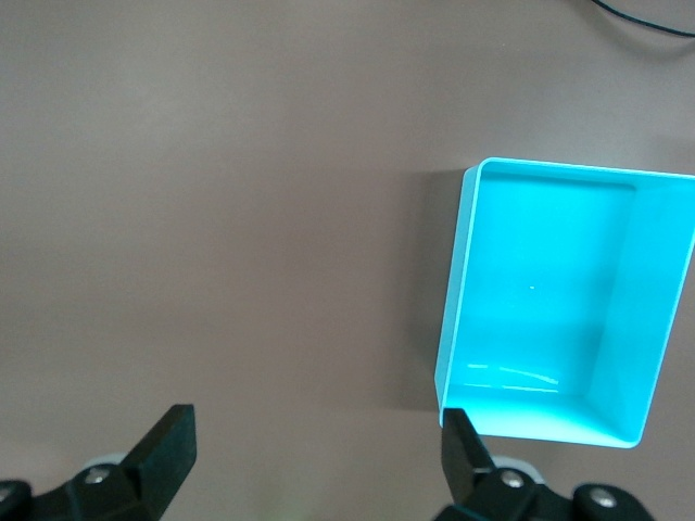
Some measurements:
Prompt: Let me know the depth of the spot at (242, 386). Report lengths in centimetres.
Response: About 60.4 cm

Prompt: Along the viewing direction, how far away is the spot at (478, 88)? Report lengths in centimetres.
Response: About 51.2 cm

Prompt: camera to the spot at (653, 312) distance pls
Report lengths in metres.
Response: About 0.494 m

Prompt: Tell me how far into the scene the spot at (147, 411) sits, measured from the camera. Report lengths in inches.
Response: About 24.3 in

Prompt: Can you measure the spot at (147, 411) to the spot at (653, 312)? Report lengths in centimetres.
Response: About 69.0 cm

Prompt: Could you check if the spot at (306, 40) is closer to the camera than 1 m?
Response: Yes

